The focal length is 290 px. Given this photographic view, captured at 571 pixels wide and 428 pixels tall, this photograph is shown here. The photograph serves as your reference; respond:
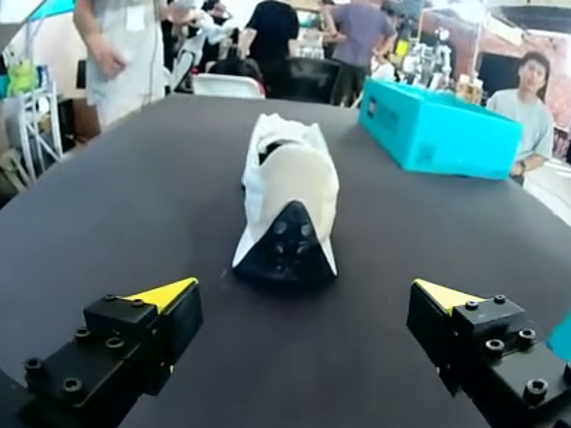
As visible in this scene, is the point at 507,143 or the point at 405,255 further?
the point at 507,143

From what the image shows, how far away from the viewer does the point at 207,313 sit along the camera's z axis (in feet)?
0.718

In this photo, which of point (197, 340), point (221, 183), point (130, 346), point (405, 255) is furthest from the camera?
point (221, 183)

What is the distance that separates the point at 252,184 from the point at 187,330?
15.3 cm

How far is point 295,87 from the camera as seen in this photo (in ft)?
6.518

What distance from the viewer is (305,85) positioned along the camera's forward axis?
1.995 meters

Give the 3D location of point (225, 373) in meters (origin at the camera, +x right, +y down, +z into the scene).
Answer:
(-0.042, 0.110, 0.176)

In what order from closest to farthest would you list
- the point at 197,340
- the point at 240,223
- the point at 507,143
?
the point at 197,340 → the point at 240,223 → the point at 507,143

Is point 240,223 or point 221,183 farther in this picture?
point 221,183

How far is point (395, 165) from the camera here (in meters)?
0.540

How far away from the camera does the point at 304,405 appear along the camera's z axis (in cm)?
16.0

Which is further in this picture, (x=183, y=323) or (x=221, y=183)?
(x=221, y=183)

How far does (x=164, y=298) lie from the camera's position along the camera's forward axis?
9.9 cm

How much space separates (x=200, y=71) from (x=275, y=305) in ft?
11.133

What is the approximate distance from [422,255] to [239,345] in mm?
221

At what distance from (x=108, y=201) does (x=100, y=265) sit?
4.89 inches

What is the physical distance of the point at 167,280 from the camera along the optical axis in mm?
242

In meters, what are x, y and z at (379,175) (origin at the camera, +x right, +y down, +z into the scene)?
(0.164, -0.066, 0.491)

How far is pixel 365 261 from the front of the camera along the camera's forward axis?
29.3cm

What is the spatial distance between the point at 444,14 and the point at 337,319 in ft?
21.357

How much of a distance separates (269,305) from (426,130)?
0.432m

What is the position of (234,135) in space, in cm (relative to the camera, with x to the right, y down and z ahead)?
(-11.1, -16.9, 60.9)

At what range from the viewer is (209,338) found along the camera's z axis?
7.84 inches
